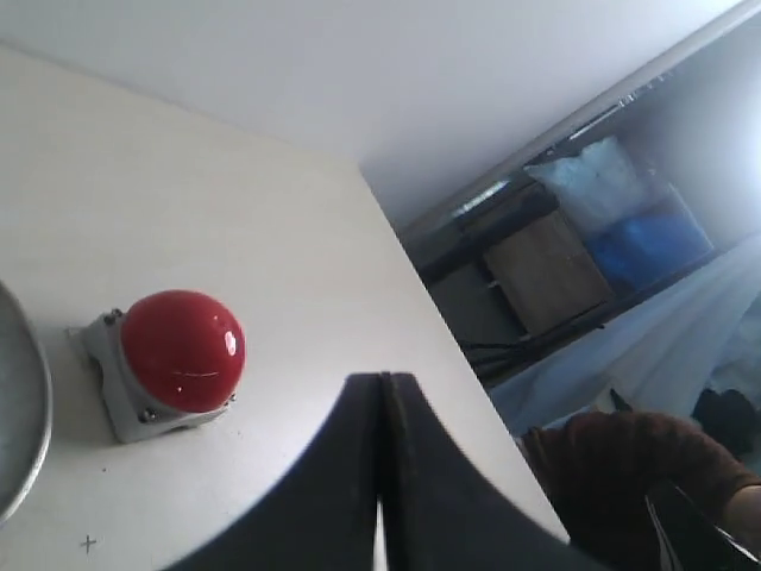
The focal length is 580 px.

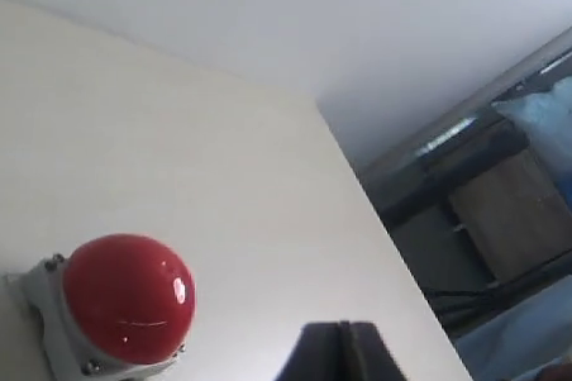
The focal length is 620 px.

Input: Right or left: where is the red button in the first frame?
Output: left
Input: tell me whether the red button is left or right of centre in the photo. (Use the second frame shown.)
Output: left
